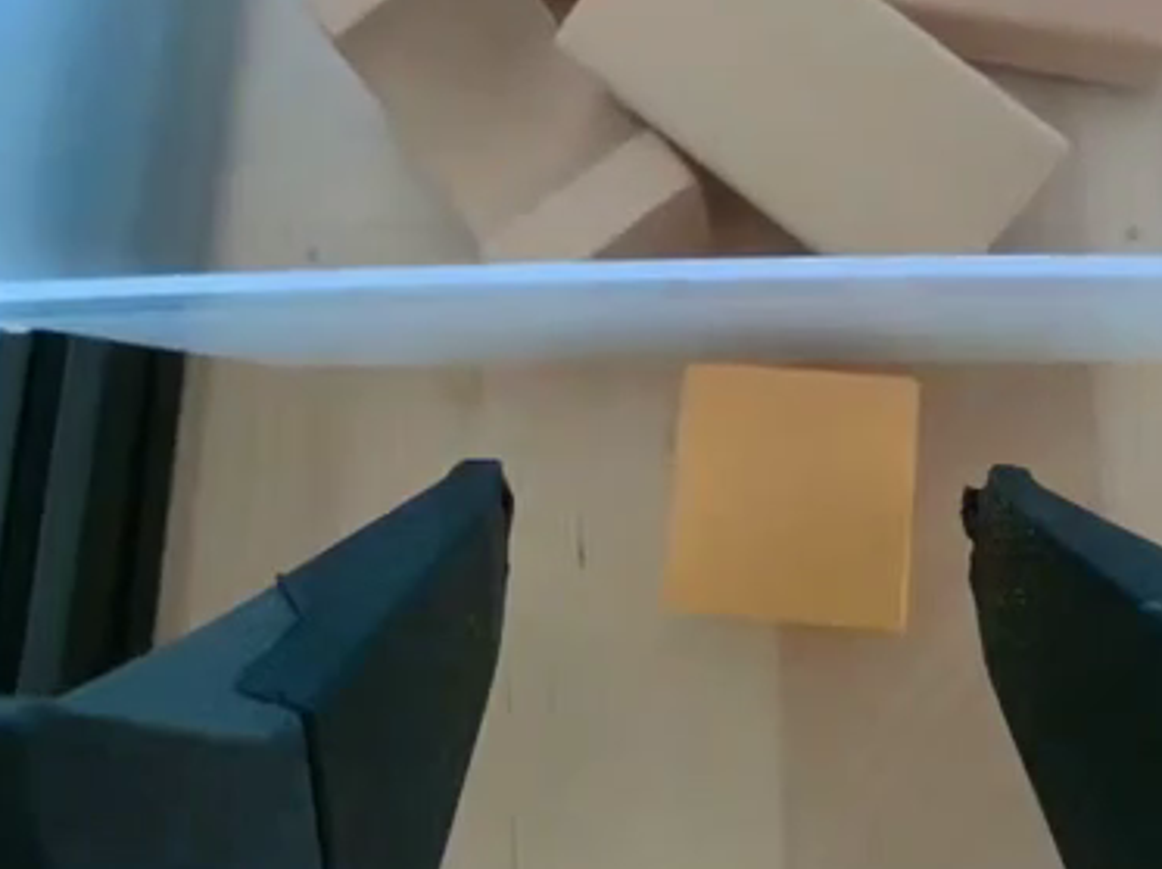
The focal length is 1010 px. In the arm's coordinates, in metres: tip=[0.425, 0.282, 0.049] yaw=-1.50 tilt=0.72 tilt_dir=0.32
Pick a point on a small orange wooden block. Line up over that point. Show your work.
Small orange wooden block: at (795, 493)
Going straight down, the gripper lands at: (757, 536)
Error right in the picture ≈ 0.005 m
Error up in the picture ≈ 0.005 m
Picture right, in the arm's axes = (cos(yaw), sin(yaw)) = (cos(-1.50), sin(-1.50)) = (0.071, -0.997)
Picture up, in the arm's axes = (-sin(yaw), cos(yaw)) = (0.997, 0.071)
Move = error right × picture right + error up × picture up = 0.005 × (0.071, -0.997) + 0.005 × (0.997, 0.071) = (0.005, -0.005) m
New position = tip + move = (0.425, 0.282) + (0.005, -0.005) = (0.430, 0.277) m
Distance to move = √(0.005² + (-0.005)²) = 0.007 m
Lined up before moving (within 0.02 m)? 0.007 < 0.02, so yes
